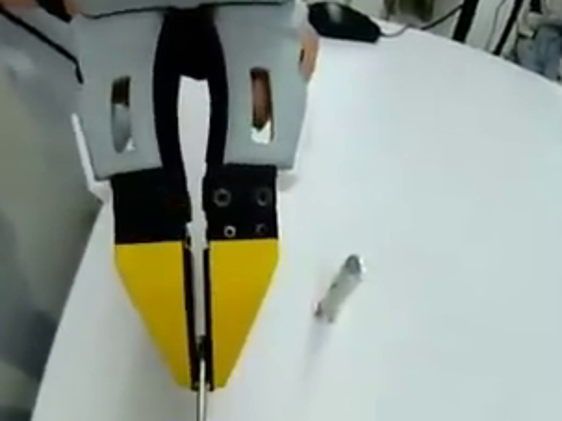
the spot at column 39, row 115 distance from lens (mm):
246
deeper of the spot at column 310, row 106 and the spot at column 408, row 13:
spot at column 408, row 13
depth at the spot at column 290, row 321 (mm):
244
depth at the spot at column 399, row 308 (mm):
260
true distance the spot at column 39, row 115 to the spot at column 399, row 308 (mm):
293
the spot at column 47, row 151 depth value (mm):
253
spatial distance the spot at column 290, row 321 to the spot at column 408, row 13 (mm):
2359
